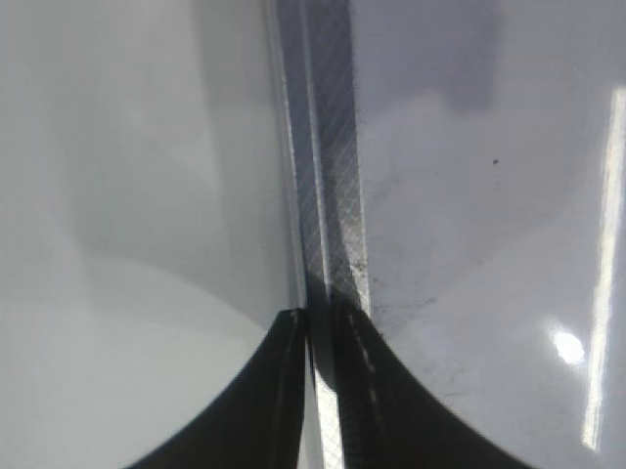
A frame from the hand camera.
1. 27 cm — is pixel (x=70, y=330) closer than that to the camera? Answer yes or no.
Yes
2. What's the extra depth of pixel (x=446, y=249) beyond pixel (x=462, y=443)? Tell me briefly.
Around 5.4 cm, I think.
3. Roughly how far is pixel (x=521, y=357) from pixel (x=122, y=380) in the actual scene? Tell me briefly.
That's roughly 10.6 cm.
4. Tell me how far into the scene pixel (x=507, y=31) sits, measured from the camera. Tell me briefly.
That's 10.7 cm.
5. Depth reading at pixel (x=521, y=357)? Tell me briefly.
Approximately 13.4 cm.
